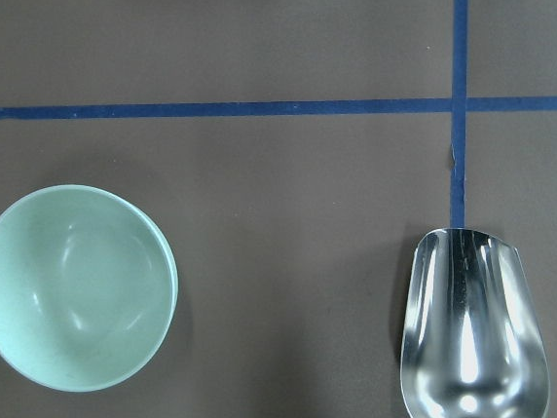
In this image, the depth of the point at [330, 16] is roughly 0.330 meters.
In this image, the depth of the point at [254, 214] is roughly 0.339 meters.
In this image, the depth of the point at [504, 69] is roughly 0.320 meters.
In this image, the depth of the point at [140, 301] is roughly 0.342 meters.
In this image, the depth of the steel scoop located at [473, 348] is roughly 0.301 meters.
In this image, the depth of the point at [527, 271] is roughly 0.322 meters.
